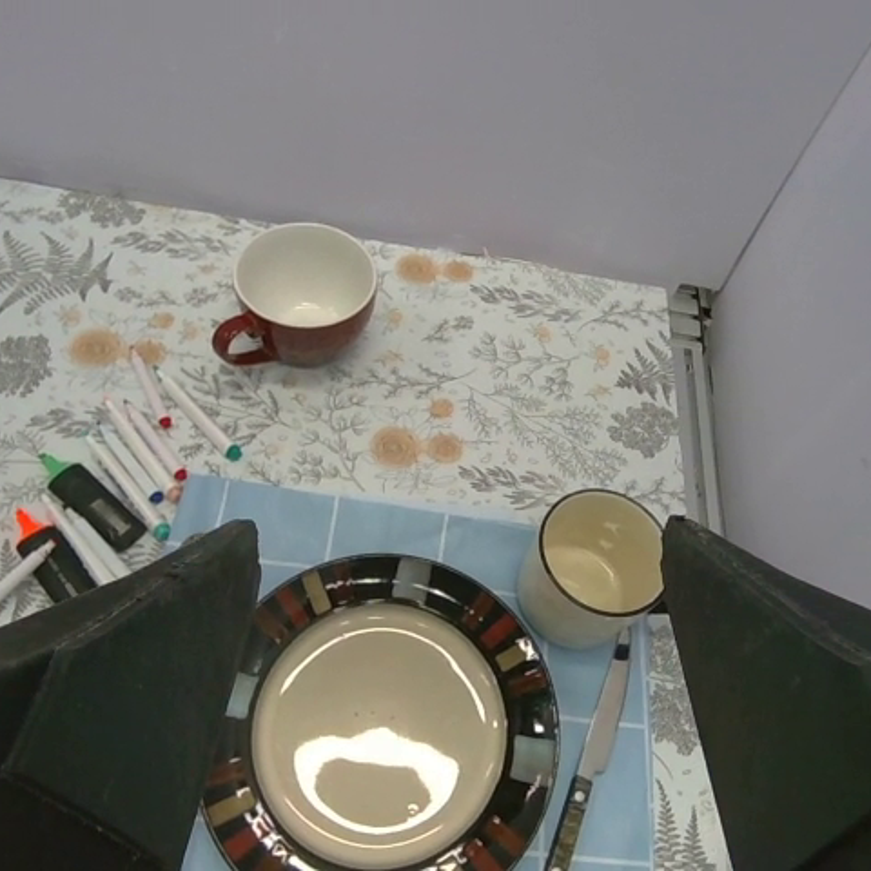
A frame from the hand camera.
To grasp the slim white pen seen at (x=37, y=557), the jaws have to slide left.
The approach-axis offset between the TCP and the slim white pen seen at (x=37, y=557) is 15.8 cm.
